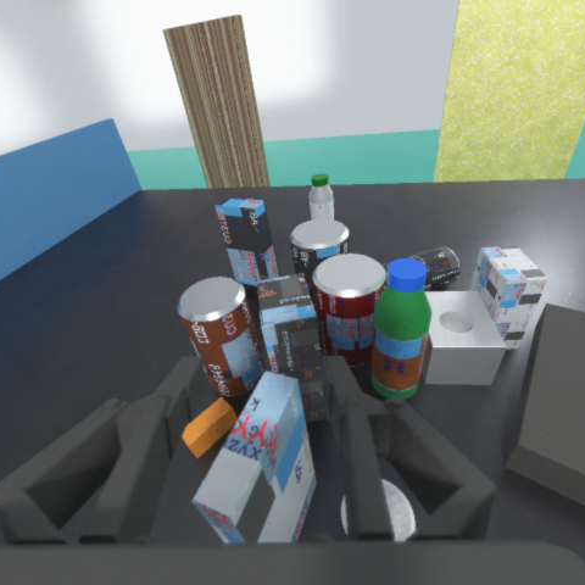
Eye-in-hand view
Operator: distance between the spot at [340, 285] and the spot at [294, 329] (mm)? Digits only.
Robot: 90
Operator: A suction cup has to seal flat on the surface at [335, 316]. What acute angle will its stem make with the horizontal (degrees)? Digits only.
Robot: 0
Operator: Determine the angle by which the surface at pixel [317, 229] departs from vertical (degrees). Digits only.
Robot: 90
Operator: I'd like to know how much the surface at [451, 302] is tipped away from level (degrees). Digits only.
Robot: 0
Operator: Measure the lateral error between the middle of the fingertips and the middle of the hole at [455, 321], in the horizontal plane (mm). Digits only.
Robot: 221
